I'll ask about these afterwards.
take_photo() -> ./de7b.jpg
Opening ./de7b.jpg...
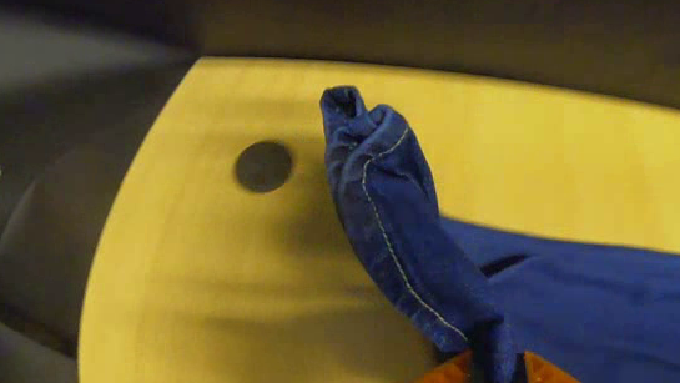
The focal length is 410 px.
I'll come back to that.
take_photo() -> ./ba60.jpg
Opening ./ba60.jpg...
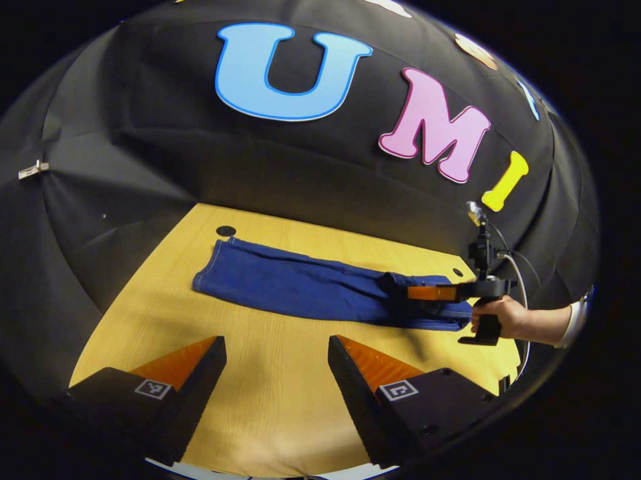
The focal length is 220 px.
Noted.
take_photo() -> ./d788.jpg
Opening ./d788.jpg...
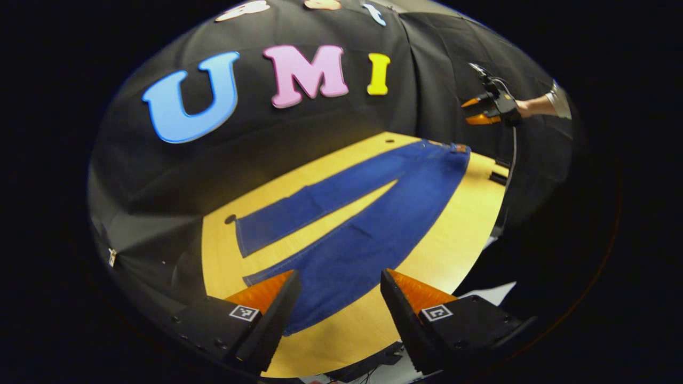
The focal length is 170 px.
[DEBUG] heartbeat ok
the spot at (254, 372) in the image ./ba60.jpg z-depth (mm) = 245
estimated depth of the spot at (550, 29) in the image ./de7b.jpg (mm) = 252
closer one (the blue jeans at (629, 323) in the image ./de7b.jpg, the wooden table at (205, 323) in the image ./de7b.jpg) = blue jeans
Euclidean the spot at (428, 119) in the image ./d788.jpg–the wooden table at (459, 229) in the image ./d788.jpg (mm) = 990
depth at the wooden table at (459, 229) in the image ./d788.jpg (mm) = 339
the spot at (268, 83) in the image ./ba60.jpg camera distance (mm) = 335
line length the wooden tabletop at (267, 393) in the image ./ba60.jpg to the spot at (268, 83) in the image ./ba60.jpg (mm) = 639
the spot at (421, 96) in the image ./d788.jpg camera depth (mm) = 897
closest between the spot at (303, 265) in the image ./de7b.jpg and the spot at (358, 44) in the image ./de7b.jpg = spot at (303, 265) in the image ./de7b.jpg
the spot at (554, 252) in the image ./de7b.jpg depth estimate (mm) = 257
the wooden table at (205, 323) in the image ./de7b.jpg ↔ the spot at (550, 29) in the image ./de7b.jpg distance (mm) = 359
